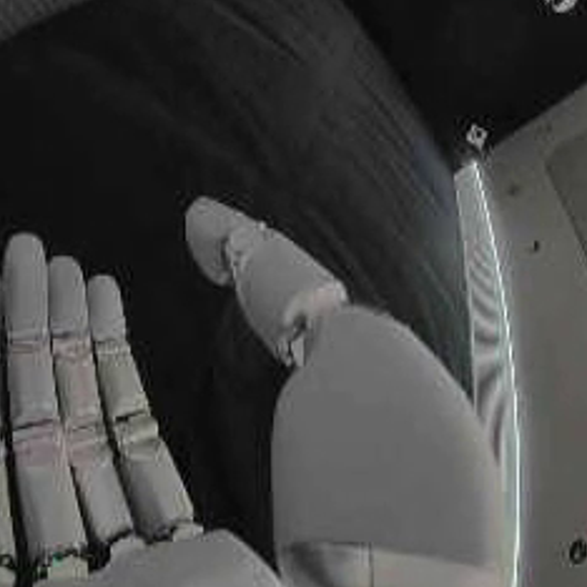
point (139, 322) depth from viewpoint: 56.9 centimetres.
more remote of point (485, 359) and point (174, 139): Point (485, 359).
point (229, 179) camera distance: 89.2 centimetres.
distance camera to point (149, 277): 61.7 centimetres.
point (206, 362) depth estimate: 65.0 centimetres.
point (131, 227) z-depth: 62.2 centimetres.
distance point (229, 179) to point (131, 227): 33.8 centimetres.
